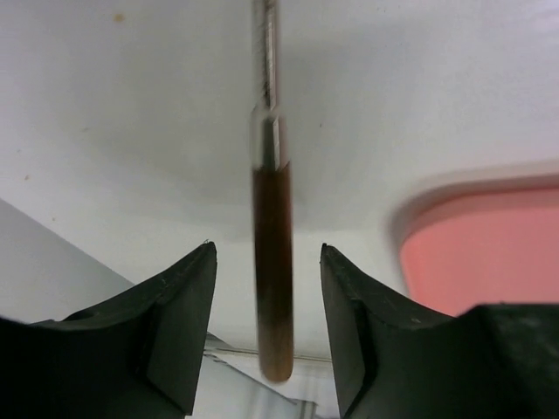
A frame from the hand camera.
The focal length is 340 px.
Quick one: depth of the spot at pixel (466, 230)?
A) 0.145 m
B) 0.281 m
A) 0.145 m
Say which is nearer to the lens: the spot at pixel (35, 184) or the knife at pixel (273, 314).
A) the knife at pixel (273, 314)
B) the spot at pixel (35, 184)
A) the knife at pixel (273, 314)
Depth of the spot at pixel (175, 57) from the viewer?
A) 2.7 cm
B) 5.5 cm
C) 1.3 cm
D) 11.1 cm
D) 11.1 cm
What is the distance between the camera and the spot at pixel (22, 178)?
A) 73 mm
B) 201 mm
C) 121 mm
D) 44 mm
B) 201 mm
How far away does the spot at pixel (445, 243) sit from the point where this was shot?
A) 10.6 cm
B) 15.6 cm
B) 15.6 cm
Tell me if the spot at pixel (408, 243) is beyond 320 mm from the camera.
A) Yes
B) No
B) No
